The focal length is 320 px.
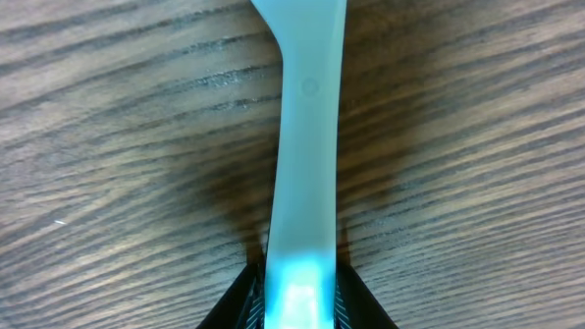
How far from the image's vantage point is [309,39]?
2.66 inches

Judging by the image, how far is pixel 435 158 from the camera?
0.079 metres

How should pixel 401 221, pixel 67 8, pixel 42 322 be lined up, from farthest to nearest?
pixel 42 322, pixel 401 221, pixel 67 8

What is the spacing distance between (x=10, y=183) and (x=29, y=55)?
36mm

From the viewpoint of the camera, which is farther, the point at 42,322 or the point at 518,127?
the point at 42,322

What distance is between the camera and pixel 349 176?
0.268 ft

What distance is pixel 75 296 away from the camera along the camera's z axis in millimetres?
102

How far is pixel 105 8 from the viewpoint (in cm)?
6.6

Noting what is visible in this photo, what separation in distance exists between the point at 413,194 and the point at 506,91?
3.2 cm

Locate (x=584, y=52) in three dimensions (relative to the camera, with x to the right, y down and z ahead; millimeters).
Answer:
(63, -24, 68)

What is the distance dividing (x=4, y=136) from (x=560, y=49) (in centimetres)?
13.1

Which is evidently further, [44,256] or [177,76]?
[44,256]

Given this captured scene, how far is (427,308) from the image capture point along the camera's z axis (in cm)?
10.1

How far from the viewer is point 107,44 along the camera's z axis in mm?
69

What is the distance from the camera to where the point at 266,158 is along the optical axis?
0.080 meters

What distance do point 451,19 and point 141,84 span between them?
69 millimetres

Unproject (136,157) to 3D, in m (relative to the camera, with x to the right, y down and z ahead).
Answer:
(-0.039, -0.002, 0.081)

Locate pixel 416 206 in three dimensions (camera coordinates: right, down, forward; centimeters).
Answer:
(3.3, 1.1, 8.5)

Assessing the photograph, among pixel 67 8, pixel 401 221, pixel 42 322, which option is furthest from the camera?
pixel 42 322

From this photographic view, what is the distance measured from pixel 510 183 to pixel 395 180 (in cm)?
3.0

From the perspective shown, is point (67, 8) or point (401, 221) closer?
point (67, 8)

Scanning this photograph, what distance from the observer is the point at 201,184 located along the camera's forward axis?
84 mm

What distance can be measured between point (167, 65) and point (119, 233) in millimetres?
51
